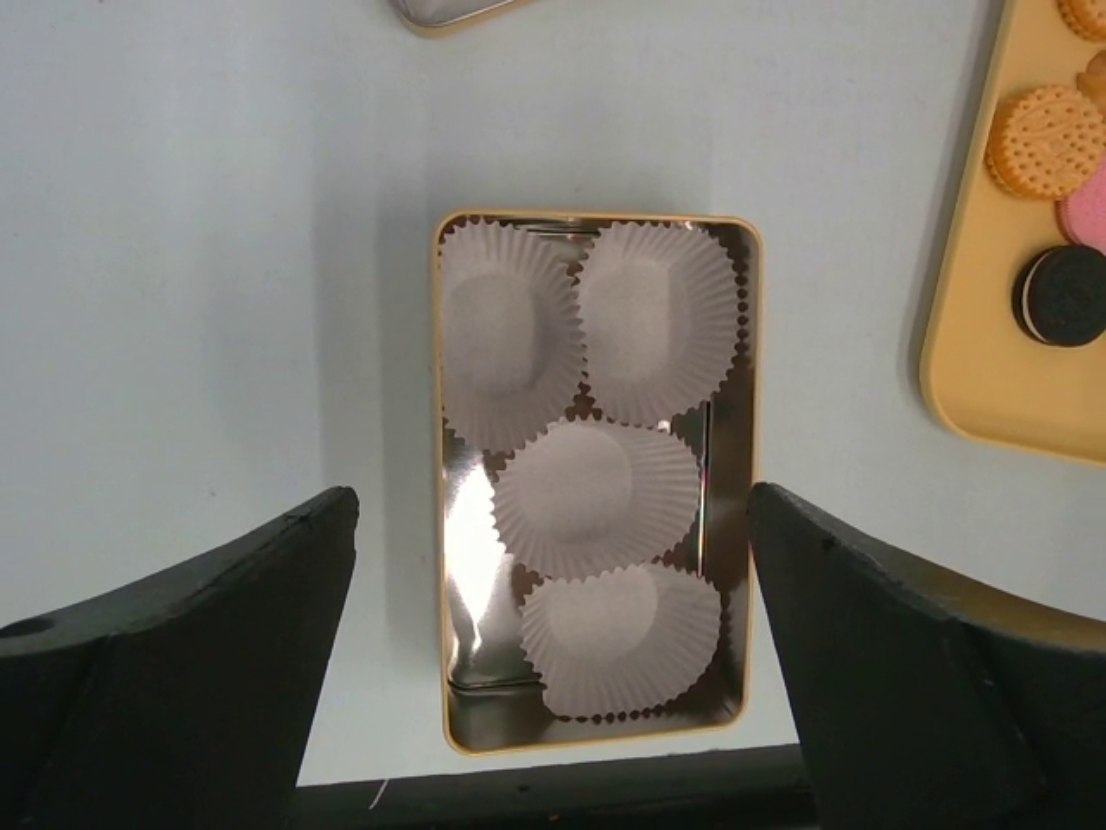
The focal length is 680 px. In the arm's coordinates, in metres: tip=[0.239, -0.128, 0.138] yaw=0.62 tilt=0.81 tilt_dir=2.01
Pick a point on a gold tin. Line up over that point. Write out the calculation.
Gold tin: at (493, 708)
Where the gripper would land: (503, 445)
Error right in the image ≈ -0.006 m
Error up in the image ≈ -0.101 m
Image right, in the arm's axes = (cos(yaw), sin(yaw)) = (cos(0.62), sin(0.62)) = (0.814, 0.581)
Image up, in the arm's axes = (-sin(yaw), cos(yaw)) = (-0.581, 0.814)
Move = error right × image right + error up × image up = -0.006 × (0.814, 0.581) + (-0.101) × (-0.581, 0.814) = (0.054, -0.086) m
Goal = tip + move = (0.239, -0.128) + (0.054, -0.086) = (0.293, -0.214) m
Distance to move = √(0.054² + (-0.086)²) = 0.102 m
Lined up to begin with (within 0.02 m)? 0.102 ≥ 0.02, so no
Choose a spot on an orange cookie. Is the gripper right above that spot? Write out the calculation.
Orange cookie: at (1046, 146)
Where the gripper would land: (503, 445)
Error right in the image ≈ 0.240 m
Error up in the image ≈ 0.122 m
Image right, in the arm's axes = (cos(yaw), sin(yaw)) = (cos(0.62), sin(0.62)) = (0.814, 0.581)
Image up, in the arm's axes = (-sin(yaw), cos(yaw)) = (-0.581, 0.814)
Move = error right × image right + error up × image up = 0.240 × (0.814, 0.581) + 0.122 × (-0.581, 0.814) = (0.124, 0.239) m
Goal = tip + move = (0.239, -0.128) + (0.124, 0.239) = (0.363, 0.111) m
Distance to move = √(0.124² + 0.239²) = 0.269 m
Lined up (within 0.02 m)? 0.269 ≥ 0.02, so no
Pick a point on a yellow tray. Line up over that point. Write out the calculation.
Yellow tray: at (1008, 389)
Where the gripper would land: (503, 445)
Error right in the image ≈ 0.242 m
Error up in the image ≈ 0.017 m
Image right, in the arm's axes = (cos(yaw), sin(yaw)) = (cos(0.62), sin(0.62)) = (0.814, 0.581)
Image up, in the arm's axes = (-sin(yaw), cos(yaw)) = (-0.581, 0.814)
Move = error right × image right + error up × image up = 0.242 × (0.814, 0.581) + 0.017 × (-0.581, 0.814) = (0.187, 0.154) m
Goal = tip + move = (0.239, -0.128) + (0.187, 0.154) = (0.426, 0.026) m
Distance to move = √(0.187² + 0.154²) = 0.242 m
Lined up to begin with (within 0.02 m)? 0.242 ≥ 0.02, so no
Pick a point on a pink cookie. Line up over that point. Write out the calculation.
Pink cookie: at (1080, 211)
Where the gripper would land: (503, 445)
Error right in the image ≈ 0.268 m
Error up in the image ≈ 0.098 m
Image right, in the arm's axes = (cos(yaw), sin(yaw)) = (cos(0.62), sin(0.62)) = (0.814, 0.581)
Image up, in the arm's axes = (-sin(yaw), cos(yaw)) = (-0.581, 0.814)
Move = error right × image right + error up × image up = 0.268 × (0.814, 0.581) + 0.098 × (-0.581, 0.814) = (0.161, 0.235) m
Goal = tip + move = (0.239, -0.128) + (0.161, 0.235) = (0.400, 0.107) m
Distance to move = √(0.161² + 0.235²) = 0.285 m
Lined up to begin with (within 0.02 m)? 0.285 ≥ 0.02, so no
